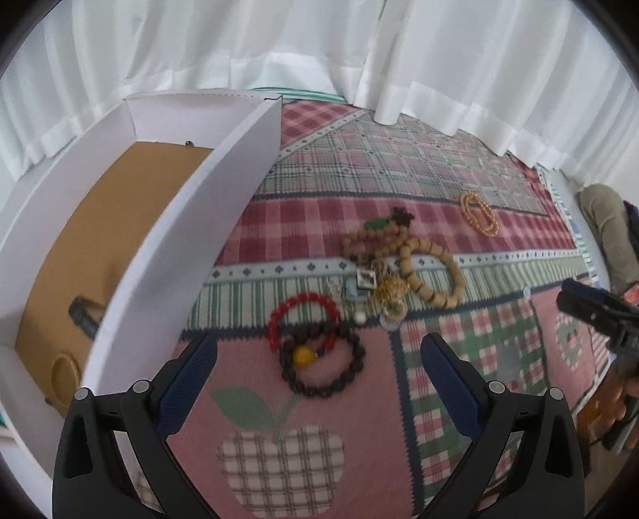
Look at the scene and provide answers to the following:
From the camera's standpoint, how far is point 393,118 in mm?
403

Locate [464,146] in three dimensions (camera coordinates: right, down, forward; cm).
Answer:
(33.1, -26.6, 43.5)

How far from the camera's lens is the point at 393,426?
0.608ft

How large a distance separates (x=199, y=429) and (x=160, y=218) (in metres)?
0.182

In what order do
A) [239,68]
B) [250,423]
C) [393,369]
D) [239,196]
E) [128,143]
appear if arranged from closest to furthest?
1. [250,423]
2. [393,369]
3. [239,196]
4. [128,143]
5. [239,68]

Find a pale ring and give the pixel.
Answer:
[64, 369]

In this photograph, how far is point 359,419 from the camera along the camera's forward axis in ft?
0.616

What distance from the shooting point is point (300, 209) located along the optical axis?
11.43 inches

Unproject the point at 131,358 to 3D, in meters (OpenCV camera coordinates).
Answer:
(-0.132, 0.067, 0.129)

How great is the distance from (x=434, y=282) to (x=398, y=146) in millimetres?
263

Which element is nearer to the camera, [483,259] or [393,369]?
[393,369]

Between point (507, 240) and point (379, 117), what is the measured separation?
0.322 m

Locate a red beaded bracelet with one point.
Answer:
(302,315)

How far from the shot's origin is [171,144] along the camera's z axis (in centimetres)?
33.2

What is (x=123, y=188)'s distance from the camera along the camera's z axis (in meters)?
0.277

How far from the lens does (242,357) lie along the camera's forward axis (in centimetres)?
20.4

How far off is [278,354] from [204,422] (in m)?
0.097

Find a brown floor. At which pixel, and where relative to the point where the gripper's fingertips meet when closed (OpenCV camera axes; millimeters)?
[133, 199], offset (-260, -127, 139)

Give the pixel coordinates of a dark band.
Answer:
[81, 319]

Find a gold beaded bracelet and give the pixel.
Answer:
[479, 213]

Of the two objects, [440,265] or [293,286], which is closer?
[293,286]

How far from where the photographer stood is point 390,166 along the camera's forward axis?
0.354 meters

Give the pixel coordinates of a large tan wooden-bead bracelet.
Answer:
(433,269)
